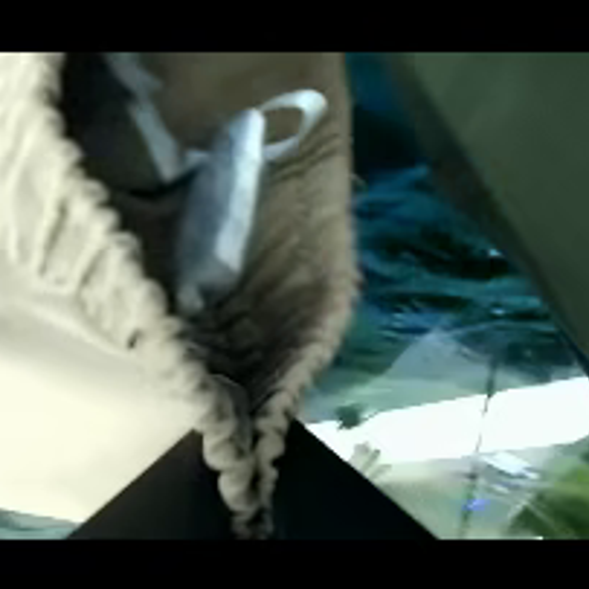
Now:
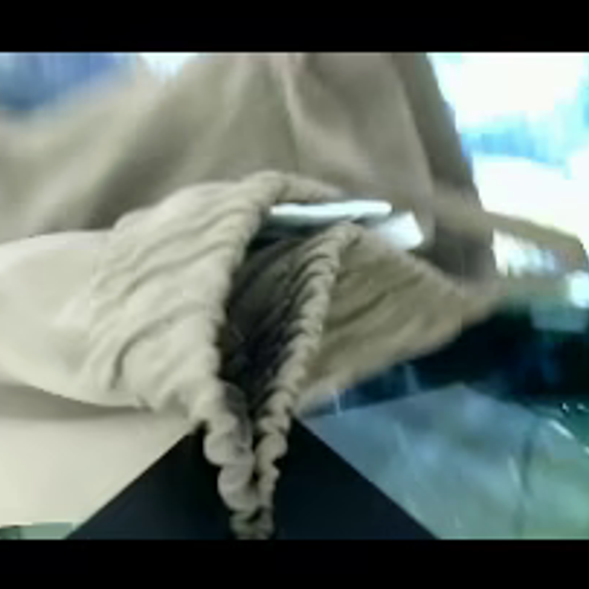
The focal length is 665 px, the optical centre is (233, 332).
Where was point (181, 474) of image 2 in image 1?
on the gripper
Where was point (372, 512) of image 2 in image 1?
on the gripper
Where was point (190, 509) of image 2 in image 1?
on the gripper
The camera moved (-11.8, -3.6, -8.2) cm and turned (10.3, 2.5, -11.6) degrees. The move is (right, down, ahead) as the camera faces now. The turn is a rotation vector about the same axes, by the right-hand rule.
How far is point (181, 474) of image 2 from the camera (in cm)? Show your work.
Match in image 1: it moves with the camera, so can't triangulate
Depth: about 12.2 cm
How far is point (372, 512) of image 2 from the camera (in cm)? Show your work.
Match in image 1: it moves with the camera, so can't triangulate
Depth: about 10.9 cm
